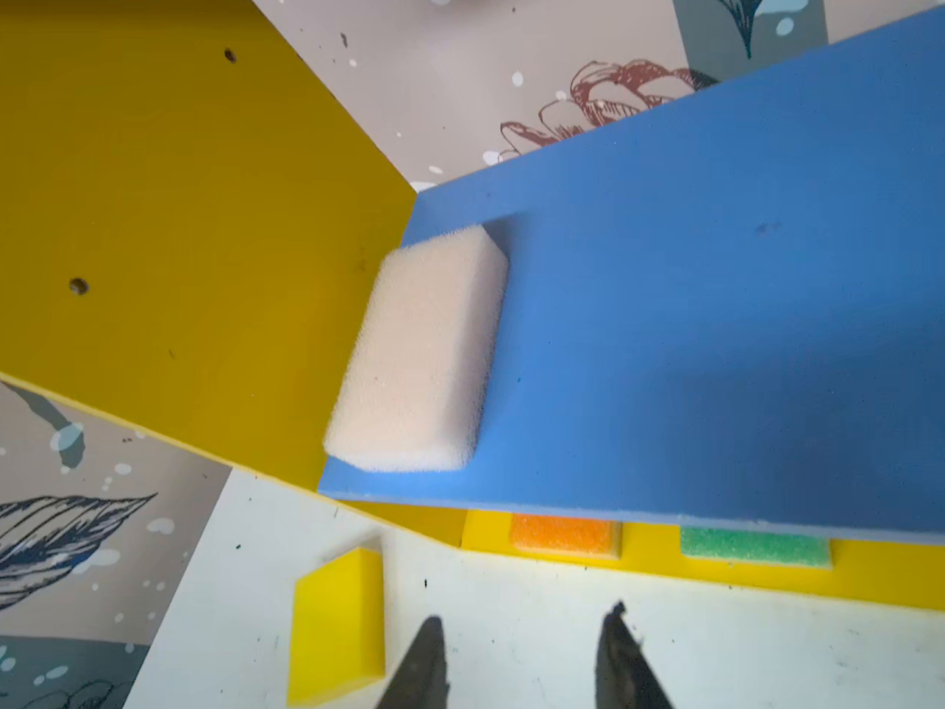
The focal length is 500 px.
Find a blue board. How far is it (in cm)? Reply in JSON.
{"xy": [868, 299], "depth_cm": 16.3}
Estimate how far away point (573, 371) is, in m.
0.210
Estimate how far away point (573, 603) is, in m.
0.312
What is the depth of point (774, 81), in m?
0.226
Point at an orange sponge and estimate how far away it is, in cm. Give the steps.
Pixel: (549, 535)
Edges: (509, 532), (620, 541)
Apparent span = √((620 − 509)² + (541 − 532)²) = 111 px
Real span ≈ 7.2 cm
Distance from the camera = focal length × real span / apparent span = 500 × 7.2 / 111 = 32.4 cm
